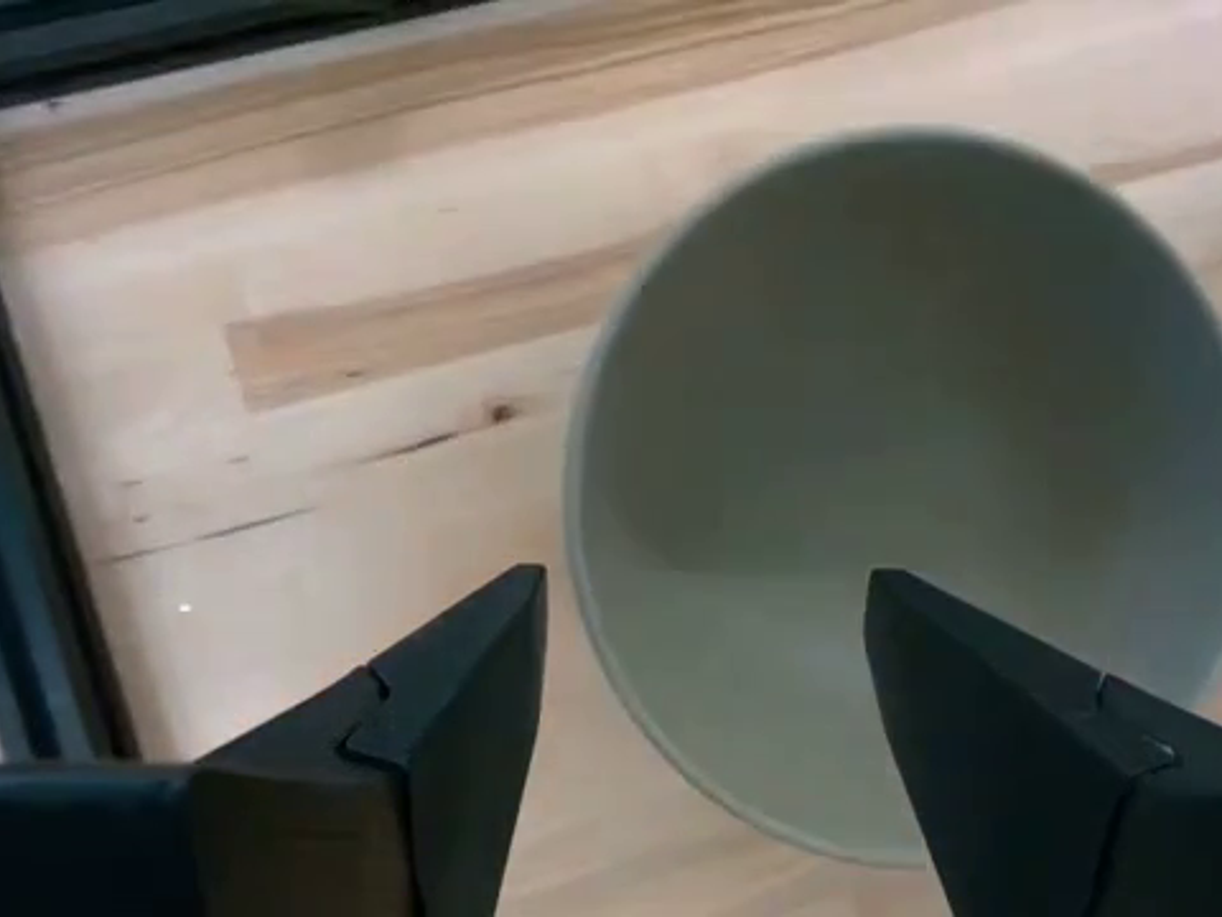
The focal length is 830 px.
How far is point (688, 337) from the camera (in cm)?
18.5
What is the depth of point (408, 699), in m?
0.069
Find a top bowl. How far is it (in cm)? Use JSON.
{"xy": [994, 449], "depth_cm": 22.0}
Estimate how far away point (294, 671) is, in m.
0.223
